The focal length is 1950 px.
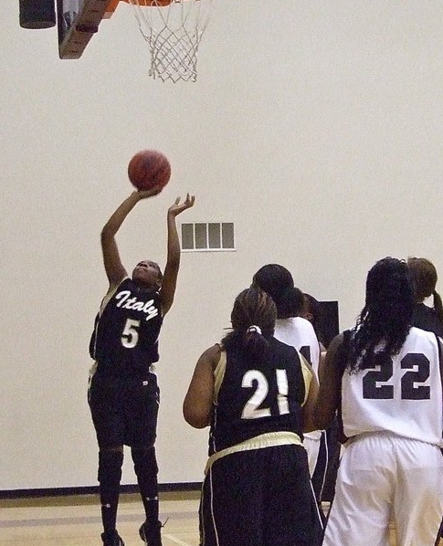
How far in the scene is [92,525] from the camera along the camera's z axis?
16670 millimetres

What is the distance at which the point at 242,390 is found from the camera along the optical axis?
7793 millimetres

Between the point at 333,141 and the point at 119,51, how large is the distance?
251cm

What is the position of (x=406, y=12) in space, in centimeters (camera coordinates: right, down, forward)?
(202, -283, 2119)

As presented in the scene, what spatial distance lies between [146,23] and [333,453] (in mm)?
9518

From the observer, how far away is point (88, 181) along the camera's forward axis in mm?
19904

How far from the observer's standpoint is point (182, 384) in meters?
20.1

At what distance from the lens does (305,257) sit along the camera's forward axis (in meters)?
20.6

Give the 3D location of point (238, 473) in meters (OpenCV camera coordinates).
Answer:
(0.07, 0.80, 7.78)

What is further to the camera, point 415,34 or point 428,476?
point 415,34

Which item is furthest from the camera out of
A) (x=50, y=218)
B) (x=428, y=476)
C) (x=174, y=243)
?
(x=50, y=218)

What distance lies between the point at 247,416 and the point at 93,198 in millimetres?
12258

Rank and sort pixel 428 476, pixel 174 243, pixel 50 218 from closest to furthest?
pixel 428 476 → pixel 174 243 → pixel 50 218

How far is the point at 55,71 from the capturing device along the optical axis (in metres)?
20.0

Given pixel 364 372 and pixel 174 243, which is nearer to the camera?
pixel 364 372

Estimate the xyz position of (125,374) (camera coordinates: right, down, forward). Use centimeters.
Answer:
(-53, 56, 1066)

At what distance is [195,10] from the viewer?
20.3 meters

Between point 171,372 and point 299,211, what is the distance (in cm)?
221

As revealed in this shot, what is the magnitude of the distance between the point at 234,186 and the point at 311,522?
12.7m

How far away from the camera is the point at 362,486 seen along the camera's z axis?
267 inches

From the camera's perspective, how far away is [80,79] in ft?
65.8

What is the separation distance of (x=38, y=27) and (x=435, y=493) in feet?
17.5

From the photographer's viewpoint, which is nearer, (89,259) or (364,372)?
(364,372)
